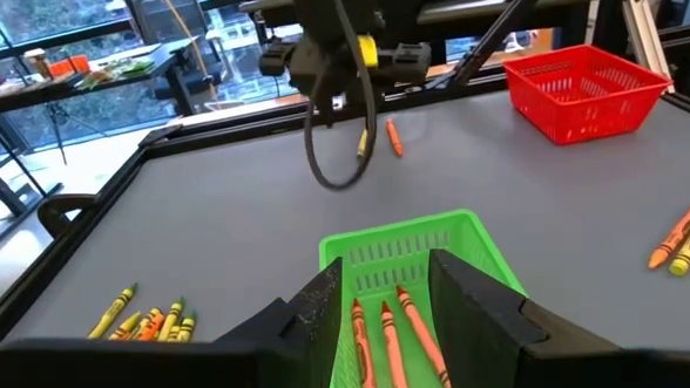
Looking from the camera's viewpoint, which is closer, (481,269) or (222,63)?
(481,269)

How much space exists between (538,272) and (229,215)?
318mm

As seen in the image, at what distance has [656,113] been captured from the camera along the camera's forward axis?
44.0 cm

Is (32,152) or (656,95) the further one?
(32,152)

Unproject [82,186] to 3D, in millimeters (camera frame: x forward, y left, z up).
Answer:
(2633, 1845, 49)

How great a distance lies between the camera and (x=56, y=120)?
10.337ft

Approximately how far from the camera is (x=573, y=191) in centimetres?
35.5

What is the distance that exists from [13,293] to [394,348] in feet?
1.22

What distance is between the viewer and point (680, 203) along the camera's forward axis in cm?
31.8

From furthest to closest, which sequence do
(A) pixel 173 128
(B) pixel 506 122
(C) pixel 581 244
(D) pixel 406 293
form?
(A) pixel 173 128, (B) pixel 506 122, (C) pixel 581 244, (D) pixel 406 293

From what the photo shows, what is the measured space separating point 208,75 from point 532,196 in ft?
7.89

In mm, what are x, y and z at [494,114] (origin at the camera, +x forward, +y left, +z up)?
(511, -200, 107)

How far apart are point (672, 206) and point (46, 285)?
0.59 metres

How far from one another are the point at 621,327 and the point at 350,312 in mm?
176

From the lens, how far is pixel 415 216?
37.0 cm

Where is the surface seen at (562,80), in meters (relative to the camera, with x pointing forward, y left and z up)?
(0.514, -0.293, 0.153)

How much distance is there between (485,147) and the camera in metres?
0.45

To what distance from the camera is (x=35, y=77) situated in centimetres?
187.1

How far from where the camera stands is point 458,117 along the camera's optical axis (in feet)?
1.71

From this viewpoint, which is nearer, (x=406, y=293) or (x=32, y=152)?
(x=406, y=293)

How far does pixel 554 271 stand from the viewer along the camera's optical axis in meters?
0.28

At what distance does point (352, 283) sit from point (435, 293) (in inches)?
7.64

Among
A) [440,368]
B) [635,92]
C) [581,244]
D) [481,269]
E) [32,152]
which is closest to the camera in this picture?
[440,368]
